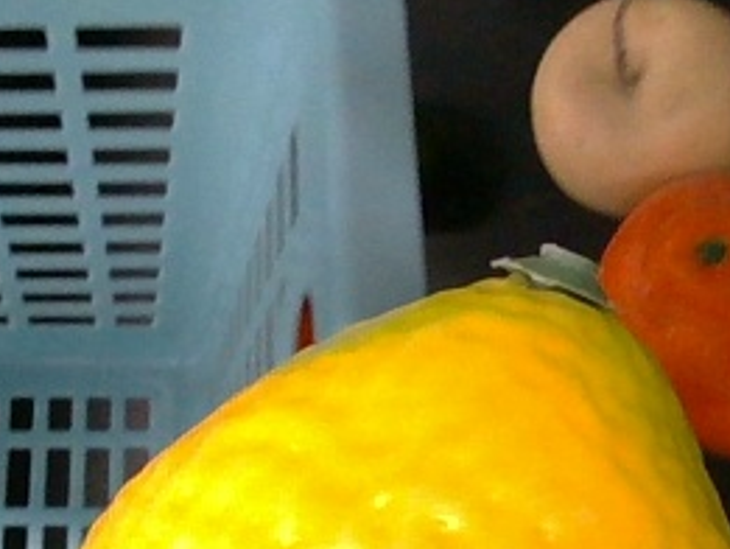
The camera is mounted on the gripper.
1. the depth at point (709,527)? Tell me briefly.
Looks like 7.4 cm.
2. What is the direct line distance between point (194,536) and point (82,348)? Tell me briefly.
Best guess: 32.3 cm.
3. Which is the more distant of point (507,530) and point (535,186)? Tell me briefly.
point (535,186)
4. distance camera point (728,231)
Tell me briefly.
Estimated at 36.0 cm.
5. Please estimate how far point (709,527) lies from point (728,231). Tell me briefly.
Around 30.1 cm.
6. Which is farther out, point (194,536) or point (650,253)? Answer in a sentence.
Point (650,253) is farther.
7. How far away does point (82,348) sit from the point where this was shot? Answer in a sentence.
It's 37.9 cm away.
